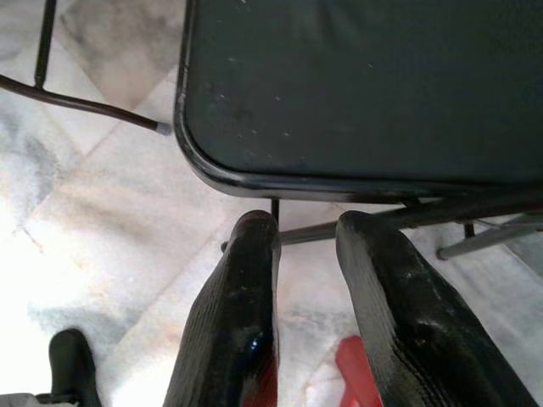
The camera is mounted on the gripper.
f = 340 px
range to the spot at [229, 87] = 0.313 meters.
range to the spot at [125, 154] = 0.740 meters.
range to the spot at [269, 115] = 0.308 meters.
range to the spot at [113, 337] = 0.660 meters.
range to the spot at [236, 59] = 0.319 meters.
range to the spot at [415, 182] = 0.299 meters.
